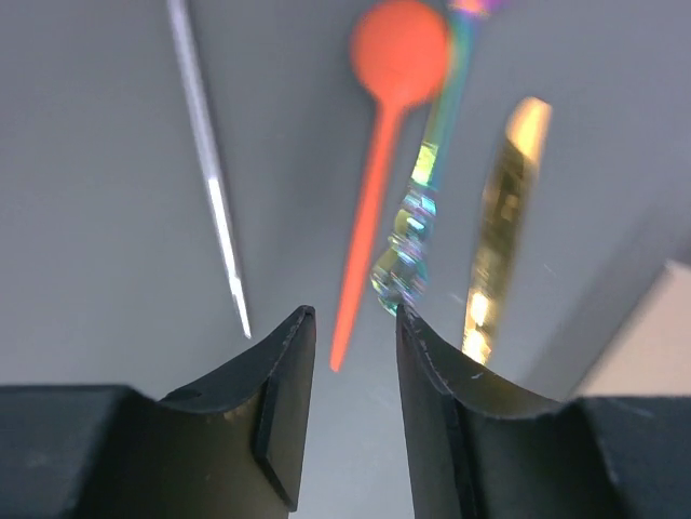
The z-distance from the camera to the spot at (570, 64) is 19.2 centimetres.
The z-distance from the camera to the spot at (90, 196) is 19.7 centimetres.
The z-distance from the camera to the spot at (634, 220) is 21.2 centimetres.
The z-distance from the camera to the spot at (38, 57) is 18.1 centimetres.
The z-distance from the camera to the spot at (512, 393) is 7.3 centimetres.
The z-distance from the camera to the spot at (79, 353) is 21.6 centimetres.
